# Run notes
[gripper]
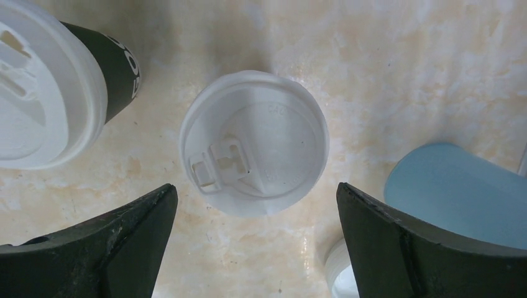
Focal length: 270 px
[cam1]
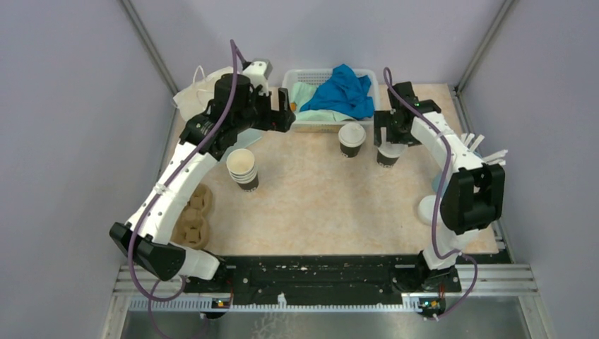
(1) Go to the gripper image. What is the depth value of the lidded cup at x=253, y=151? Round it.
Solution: 15 centimetres
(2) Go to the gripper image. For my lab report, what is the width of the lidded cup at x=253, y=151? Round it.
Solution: 8 centimetres
